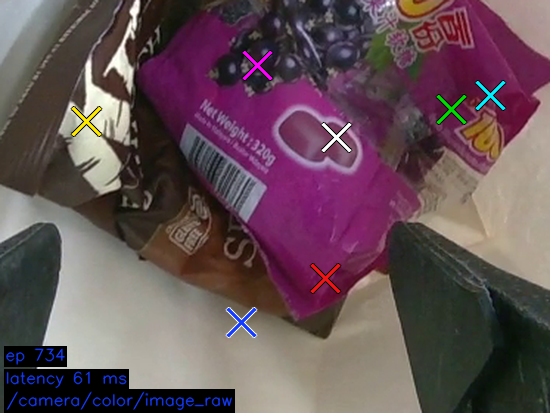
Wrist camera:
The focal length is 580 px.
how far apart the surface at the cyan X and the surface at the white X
about 7.3 cm
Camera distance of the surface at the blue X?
about 32.0 cm
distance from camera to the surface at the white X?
about 24.5 cm
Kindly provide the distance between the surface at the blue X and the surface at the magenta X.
about 14.5 cm
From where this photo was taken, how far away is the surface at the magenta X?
about 24.4 cm
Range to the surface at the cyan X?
about 25.8 cm
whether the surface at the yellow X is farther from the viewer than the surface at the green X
no
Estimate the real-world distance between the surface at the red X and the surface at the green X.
about 10.0 cm
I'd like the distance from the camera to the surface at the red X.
about 24.7 cm
